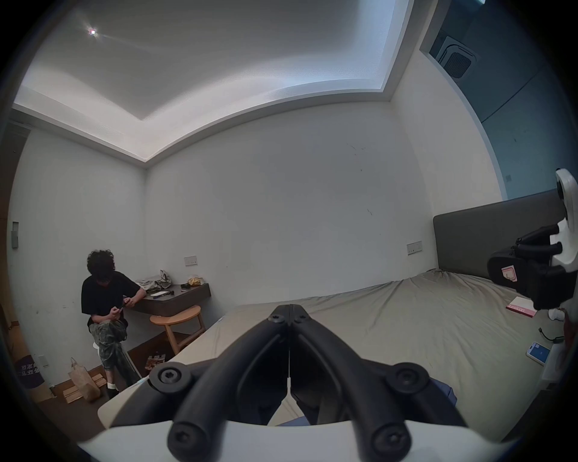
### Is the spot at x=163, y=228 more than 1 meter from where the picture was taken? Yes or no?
Yes

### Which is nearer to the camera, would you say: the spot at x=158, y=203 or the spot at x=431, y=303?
The spot at x=431, y=303

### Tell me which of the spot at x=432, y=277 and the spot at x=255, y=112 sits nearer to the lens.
The spot at x=432, y=277

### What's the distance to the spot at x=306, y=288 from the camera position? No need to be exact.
1.4 meters

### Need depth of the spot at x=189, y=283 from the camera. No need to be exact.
1.4 meters

